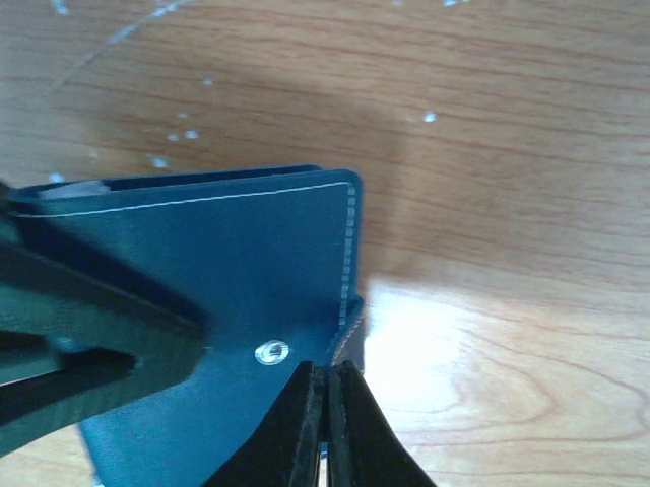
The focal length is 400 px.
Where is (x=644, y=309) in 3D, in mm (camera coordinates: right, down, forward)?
(95, 20, 117)

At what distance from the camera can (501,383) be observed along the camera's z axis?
131 mm

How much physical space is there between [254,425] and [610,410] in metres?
0.11

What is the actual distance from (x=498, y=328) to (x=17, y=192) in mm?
133

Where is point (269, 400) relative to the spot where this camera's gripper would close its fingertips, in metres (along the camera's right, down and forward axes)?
(-0.018, 0.015, 0.023)

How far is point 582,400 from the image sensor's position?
12.8 centimetres

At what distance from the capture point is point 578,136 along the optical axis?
0.355 feet

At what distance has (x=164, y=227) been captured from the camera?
0.09m

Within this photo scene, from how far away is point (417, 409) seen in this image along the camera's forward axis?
139mm

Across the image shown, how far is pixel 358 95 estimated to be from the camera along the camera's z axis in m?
0.12

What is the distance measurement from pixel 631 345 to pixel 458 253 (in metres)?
0.06

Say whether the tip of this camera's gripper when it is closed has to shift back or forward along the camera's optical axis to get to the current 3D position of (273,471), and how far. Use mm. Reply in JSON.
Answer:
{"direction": "back", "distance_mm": 46}

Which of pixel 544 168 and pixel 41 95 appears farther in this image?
pixel 41 95

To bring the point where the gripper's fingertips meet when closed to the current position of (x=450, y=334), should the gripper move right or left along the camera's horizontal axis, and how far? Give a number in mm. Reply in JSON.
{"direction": "right", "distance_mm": 40}

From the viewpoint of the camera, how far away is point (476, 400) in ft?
0.44

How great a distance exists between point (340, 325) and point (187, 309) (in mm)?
44

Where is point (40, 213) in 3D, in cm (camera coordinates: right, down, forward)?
(-5.6, -0.6, 7.8)

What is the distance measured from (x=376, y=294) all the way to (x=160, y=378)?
0.07 metres

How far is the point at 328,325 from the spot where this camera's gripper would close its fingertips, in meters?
0.02

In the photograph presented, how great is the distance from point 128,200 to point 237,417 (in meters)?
0.07

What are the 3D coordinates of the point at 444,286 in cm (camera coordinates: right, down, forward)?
(3.8, 1.4, 12.6)

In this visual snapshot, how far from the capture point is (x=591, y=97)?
0.10 meters

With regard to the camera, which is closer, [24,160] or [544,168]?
[544,168]

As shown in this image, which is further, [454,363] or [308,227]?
[454,363]

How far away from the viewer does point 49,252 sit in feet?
0.26
